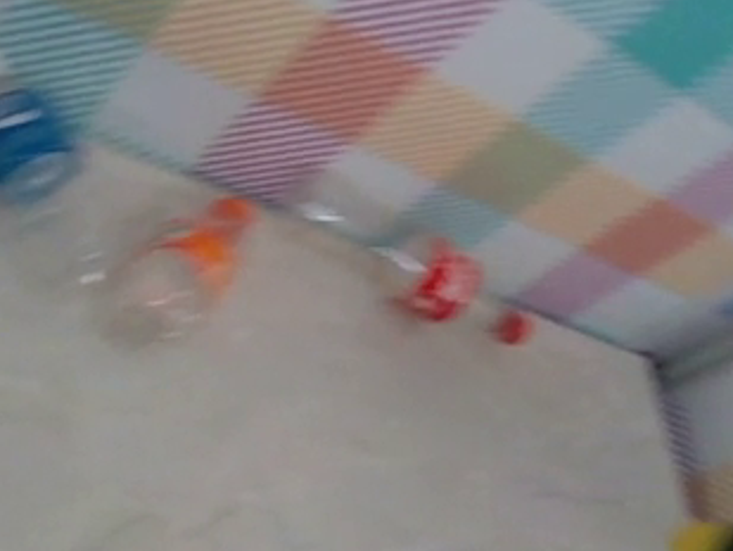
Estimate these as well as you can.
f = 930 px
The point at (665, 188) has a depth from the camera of 80 centimetres.
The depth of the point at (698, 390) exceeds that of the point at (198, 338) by 40 centimetres.
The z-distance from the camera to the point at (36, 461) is 51 centimetres.
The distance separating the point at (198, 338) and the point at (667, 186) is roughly 42 centimetres.
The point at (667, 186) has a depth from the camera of 80 centimetres.
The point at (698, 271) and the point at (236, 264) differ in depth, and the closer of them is the point at (236, 264).
